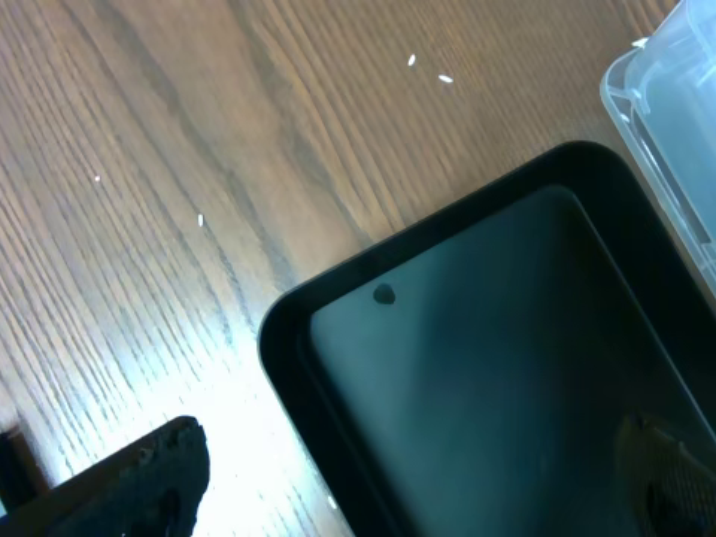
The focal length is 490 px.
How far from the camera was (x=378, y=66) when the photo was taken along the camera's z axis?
0.879 ft

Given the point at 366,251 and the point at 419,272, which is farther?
the point at 419,272

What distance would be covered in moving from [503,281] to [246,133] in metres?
0.16

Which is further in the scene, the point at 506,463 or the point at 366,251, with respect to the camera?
the point at 506,463

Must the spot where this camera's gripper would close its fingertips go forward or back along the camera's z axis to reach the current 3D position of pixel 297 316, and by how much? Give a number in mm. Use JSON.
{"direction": "forward", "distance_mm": 148}

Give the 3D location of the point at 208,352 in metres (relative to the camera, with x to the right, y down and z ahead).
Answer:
(-0.076, 0.043, 0.257)

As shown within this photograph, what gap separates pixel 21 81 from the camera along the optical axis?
0.904 feet

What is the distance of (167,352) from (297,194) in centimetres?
10.5

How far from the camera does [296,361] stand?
24.6cm

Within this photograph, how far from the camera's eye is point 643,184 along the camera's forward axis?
25.3 centimetres

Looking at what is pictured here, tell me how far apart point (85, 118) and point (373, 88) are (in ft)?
0.51

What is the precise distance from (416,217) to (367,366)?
8.3 centimetres

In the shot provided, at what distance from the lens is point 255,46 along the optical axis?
0.27 m

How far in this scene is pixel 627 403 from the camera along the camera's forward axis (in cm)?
24.1

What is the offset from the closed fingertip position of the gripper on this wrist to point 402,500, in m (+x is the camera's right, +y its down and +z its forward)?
(0.013, 0.083, 0.148)

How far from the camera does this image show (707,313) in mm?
212

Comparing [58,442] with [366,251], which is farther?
[58,442]

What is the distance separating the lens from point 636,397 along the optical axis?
0.24 meters

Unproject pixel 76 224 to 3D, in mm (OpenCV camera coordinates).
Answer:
(-145, -23, 266)

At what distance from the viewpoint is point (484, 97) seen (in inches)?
10.38

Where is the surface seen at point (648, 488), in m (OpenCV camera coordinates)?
(0.048, 0.036, 0.074)

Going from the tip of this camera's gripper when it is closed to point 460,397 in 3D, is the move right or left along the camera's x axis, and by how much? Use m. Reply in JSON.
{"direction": "right", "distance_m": 0.044}

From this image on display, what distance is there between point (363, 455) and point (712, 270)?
0.21 meters

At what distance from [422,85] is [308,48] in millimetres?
66

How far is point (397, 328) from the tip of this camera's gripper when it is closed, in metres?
0.16
